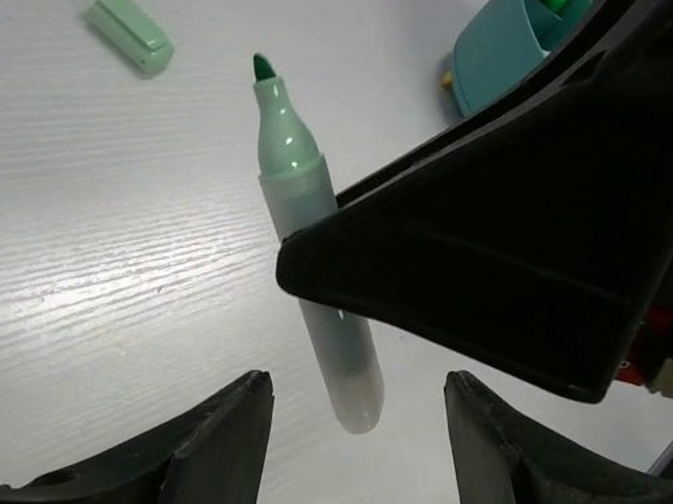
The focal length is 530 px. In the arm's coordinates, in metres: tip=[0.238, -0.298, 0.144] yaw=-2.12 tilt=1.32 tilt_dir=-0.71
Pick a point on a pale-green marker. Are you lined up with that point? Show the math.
Pale-green marker: at (295, 173)
Going straight down, the gripper lands at: (349, 383)
Error right in the picture ≈ -0.032 m
Error up in the picture ≈ 0.041 m
Picture right, in the arm's axes = (cos(yaw), sin(yaw)) = (cos(-2.12), sin(-2.12)) = (-0.522, -0.853)
Picture up, in the arm's axes = (-sin(yaw), cos(yaw)) = (0.853, -0.522)
Move = error right * picture right + error up * picture up = -0.032 * (-0.522, -0.853) + 0.041 * (0.853, -0.522) = (0.052, 0.006) m
Goal = tip + move = (0.238, -0.298) + (0.052, 0.006) = (0.290, -0.292) m
Distance to move = sqrt(0.052^2 + 0.006^2) = 0.052 m
Lined up (within 0.02 m)? 0.052 >= 0.02, so no
